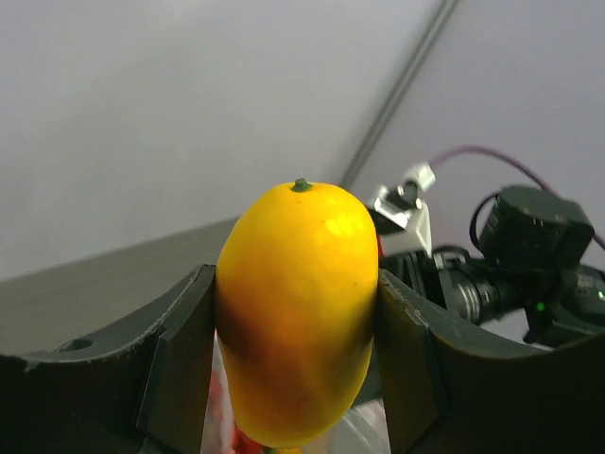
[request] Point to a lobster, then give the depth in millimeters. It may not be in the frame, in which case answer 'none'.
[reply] none
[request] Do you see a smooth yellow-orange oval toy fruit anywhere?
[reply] Yes
